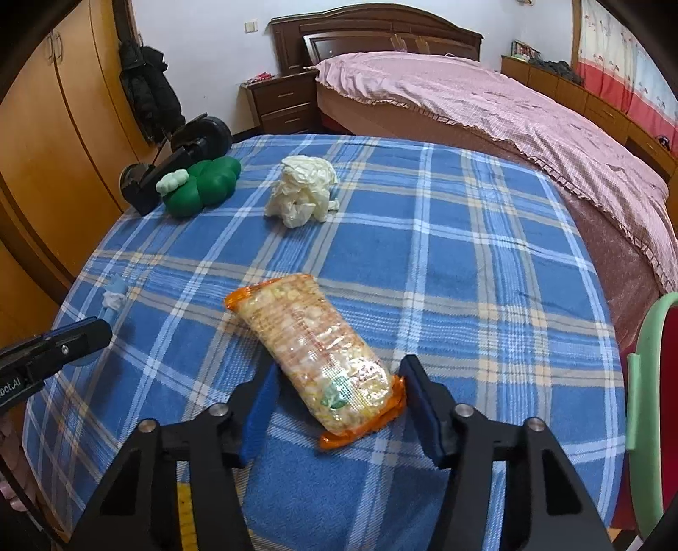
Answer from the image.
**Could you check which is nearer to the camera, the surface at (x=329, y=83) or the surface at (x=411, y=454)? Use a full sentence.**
Comparing how far the surface at (x=329, y=83) and the surface at (x=411, y=454) are from the camera, the nearer is the surface at (x=411, y=454).

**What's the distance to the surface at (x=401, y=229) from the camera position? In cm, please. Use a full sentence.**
From where the picture was taken, the surface at (x=401, y=229) is about 18.2 centimeters away.

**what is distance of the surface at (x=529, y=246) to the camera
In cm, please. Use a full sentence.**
In camera coordinates, the surface at (x=529, y=246) has a depth of 16.4 centimeters.

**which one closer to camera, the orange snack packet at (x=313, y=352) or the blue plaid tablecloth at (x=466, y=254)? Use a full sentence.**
From the camera's viewpoint, the closer of the orange snack packet at (x=313, y=352) and the blue plaid tablecloth at (x=466, y=254) is the orange snack packet.

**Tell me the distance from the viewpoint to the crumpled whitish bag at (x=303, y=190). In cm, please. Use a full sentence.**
The crumpled whitish bag at (x=303, y=190) is at a depth of 17.4 centimeters.

